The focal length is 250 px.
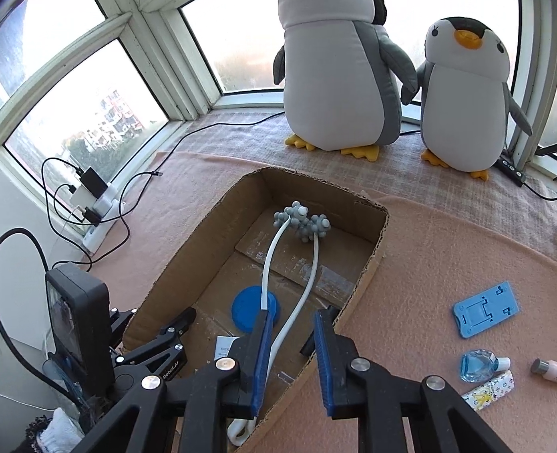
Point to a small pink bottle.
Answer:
(553, 371)

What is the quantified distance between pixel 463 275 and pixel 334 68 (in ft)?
0.92

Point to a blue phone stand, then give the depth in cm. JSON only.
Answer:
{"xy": [485, 309], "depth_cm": 16.8}

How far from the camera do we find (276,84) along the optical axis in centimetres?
35.9

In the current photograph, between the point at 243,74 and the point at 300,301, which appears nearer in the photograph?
the point at 300,301

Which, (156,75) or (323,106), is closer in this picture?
(323,106)

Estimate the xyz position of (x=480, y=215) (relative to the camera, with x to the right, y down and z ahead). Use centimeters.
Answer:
(24.7, -2.2, 23.2)

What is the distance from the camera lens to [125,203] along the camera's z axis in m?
0.48

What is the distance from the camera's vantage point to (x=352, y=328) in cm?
21.1

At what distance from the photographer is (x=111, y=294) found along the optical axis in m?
0.34

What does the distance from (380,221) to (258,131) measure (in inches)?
13.07

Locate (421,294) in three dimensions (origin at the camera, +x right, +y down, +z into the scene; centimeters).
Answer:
(14.0, 6.4, 20.7)

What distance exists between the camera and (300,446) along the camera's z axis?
0.16 metres

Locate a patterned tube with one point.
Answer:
(489,393)

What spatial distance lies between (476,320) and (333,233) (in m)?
0.18

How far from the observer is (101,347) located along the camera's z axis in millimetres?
123

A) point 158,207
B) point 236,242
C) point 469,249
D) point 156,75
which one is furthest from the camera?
point 156,75

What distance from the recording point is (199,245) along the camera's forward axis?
26.4cm

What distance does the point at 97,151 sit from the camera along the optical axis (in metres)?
0.46

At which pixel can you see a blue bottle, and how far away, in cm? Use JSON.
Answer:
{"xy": [479, 365], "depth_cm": 13.8}

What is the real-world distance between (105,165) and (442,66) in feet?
2.21
